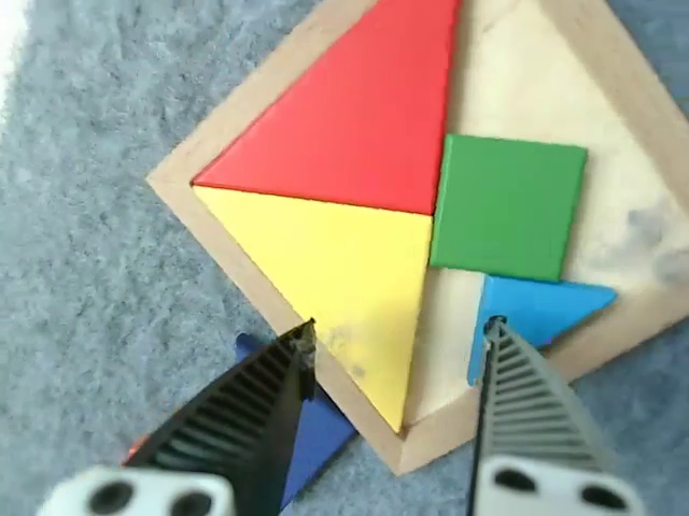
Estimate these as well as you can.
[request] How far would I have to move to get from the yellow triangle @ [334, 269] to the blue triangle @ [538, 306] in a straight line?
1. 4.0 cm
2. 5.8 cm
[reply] 2
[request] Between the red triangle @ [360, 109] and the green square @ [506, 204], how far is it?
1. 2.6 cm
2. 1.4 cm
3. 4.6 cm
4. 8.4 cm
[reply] 3
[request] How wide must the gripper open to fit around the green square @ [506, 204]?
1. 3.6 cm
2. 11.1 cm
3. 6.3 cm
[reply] 1
